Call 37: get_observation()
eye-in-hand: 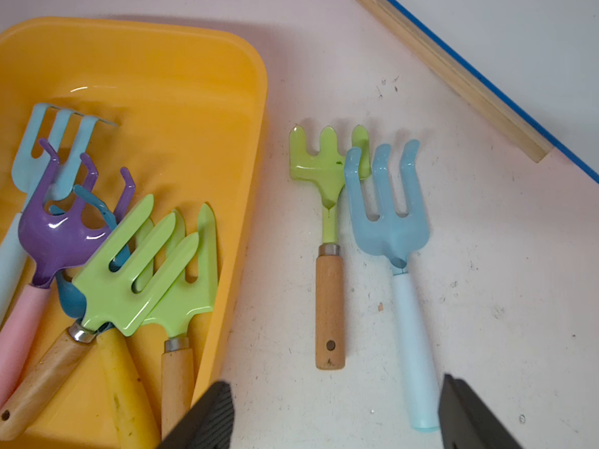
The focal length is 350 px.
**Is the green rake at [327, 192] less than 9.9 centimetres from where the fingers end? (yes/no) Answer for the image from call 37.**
No.

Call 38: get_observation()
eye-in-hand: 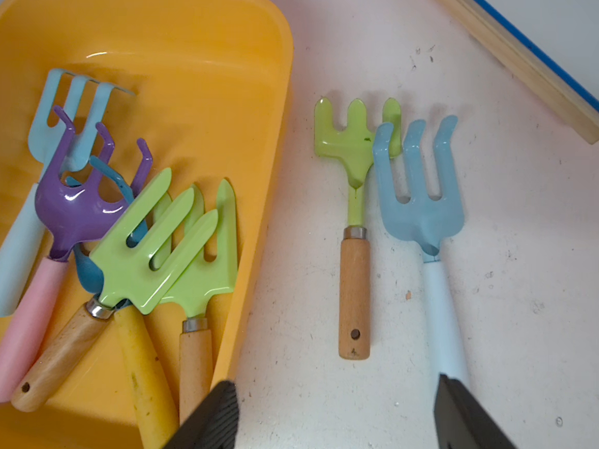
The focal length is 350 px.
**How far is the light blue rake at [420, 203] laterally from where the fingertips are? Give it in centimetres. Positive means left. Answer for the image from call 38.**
-5.9

